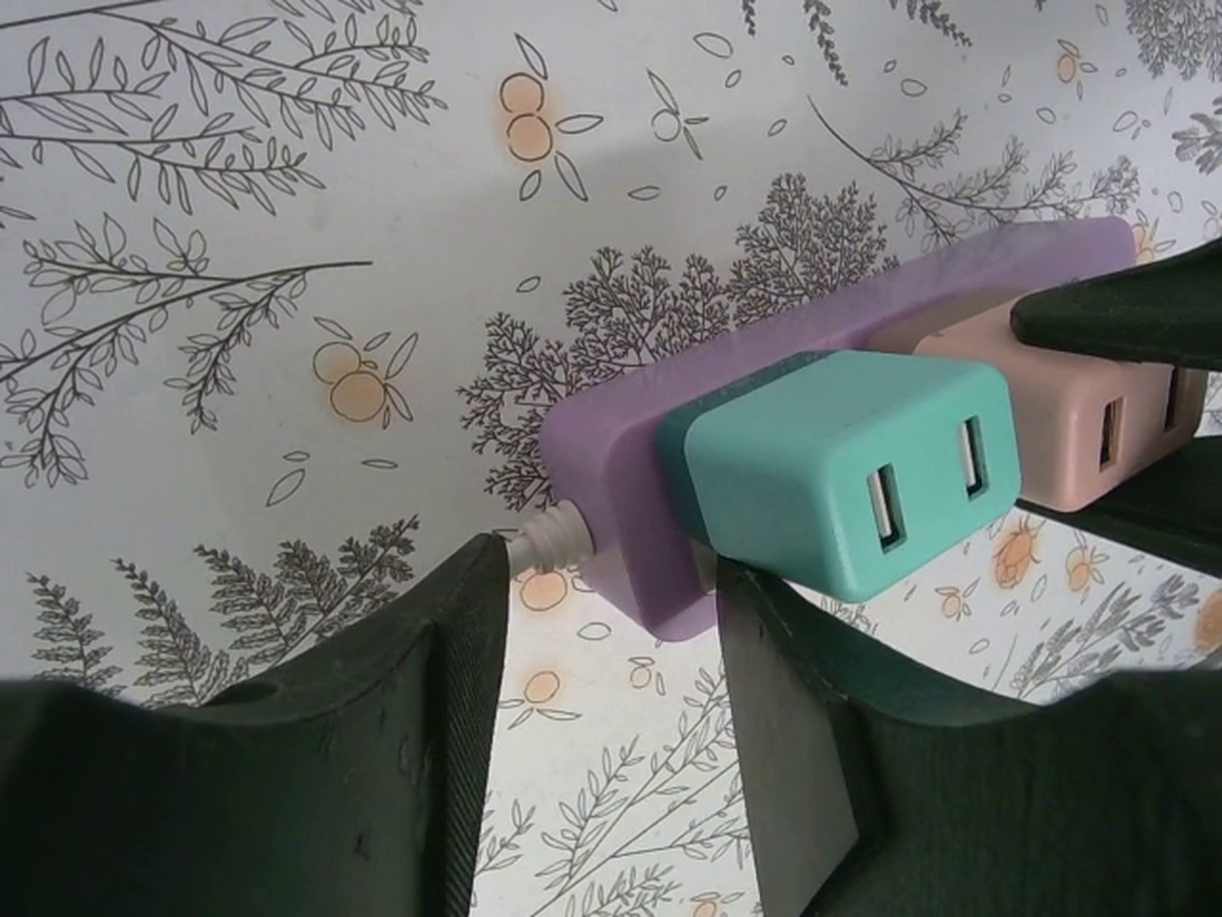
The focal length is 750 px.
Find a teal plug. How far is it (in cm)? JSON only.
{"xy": [833, 469], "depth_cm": 9.9}
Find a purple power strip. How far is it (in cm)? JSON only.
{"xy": [596, 440], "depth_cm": 13.5}
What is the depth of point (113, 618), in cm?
13.4
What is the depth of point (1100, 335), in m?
0.118
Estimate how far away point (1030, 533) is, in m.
0.244
